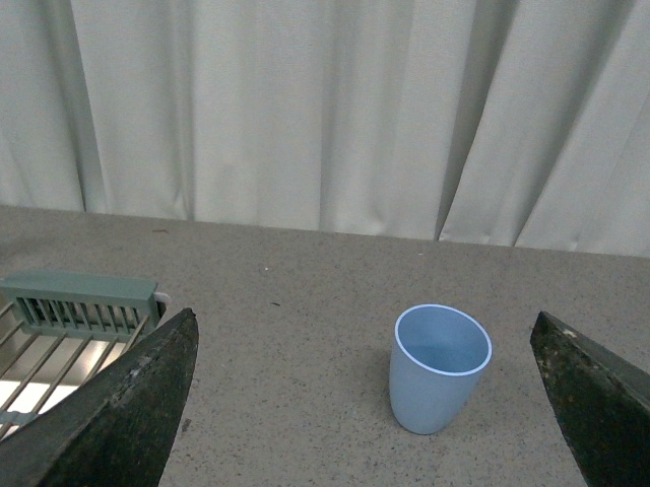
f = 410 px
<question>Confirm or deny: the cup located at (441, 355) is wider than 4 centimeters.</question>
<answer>Yes.</answer>
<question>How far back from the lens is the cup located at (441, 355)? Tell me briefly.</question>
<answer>The z-distance from the camera to the cup located at (441, 355) is 38 centimeters.</answer>
